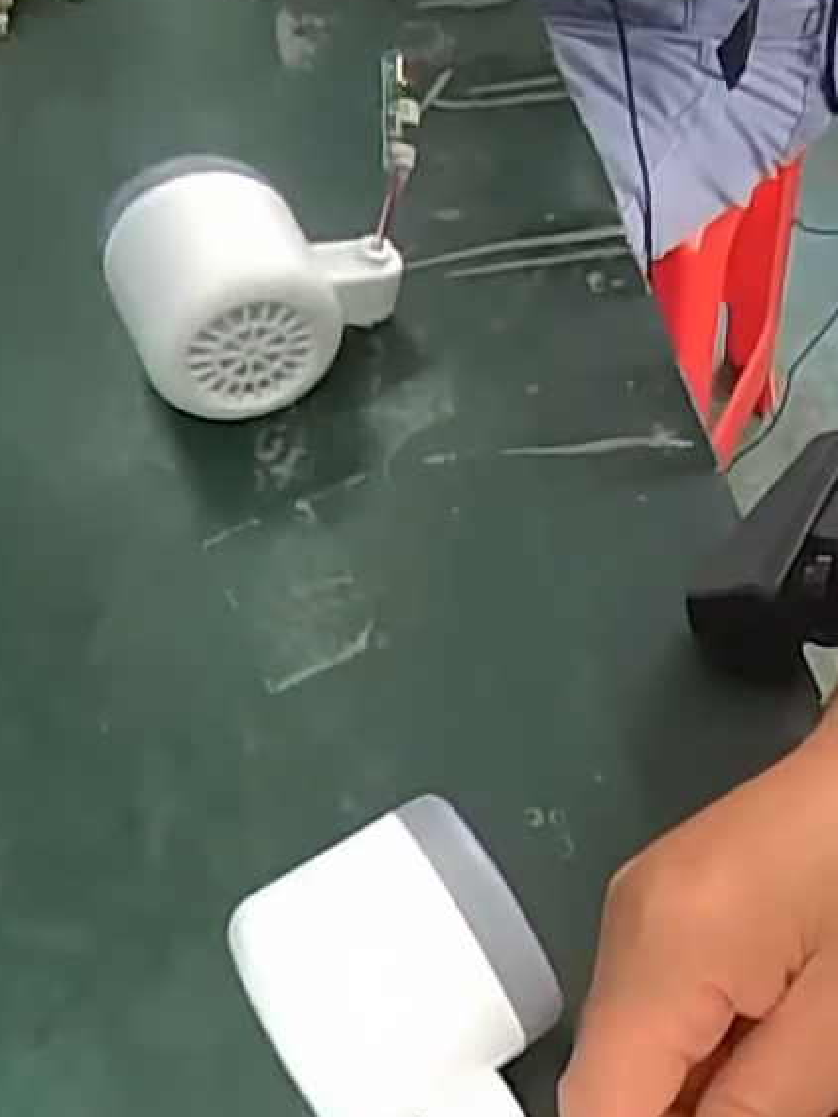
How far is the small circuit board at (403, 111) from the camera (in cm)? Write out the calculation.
Edge pixels: (401, 50), (400, 170)
Real span ≈ 3.6 cm
Span in pixels = √((401 - 400)² + (170 - 50)²) = 120 px
Focal length ≈ 1140 px
Depth = focal length · real span / span in pixels = 1140 · 3.6 / 120 = 34.2 cm
